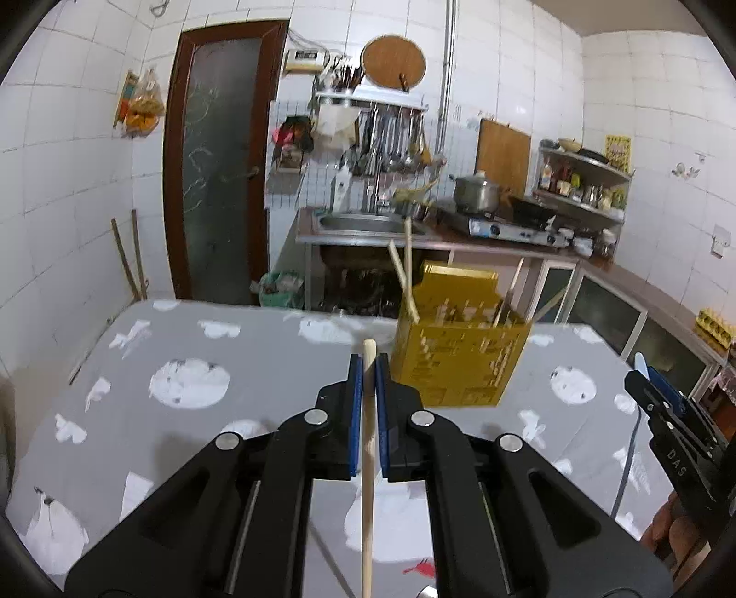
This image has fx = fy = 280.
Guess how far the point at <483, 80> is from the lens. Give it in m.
1.294 metres.

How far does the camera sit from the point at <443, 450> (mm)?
60 millimetres.

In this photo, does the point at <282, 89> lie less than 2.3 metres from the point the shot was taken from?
Yes.

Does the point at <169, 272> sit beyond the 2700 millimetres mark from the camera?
No.

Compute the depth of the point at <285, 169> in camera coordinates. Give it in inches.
47.4 inches.

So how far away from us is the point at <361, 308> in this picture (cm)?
144.4 centimetres.

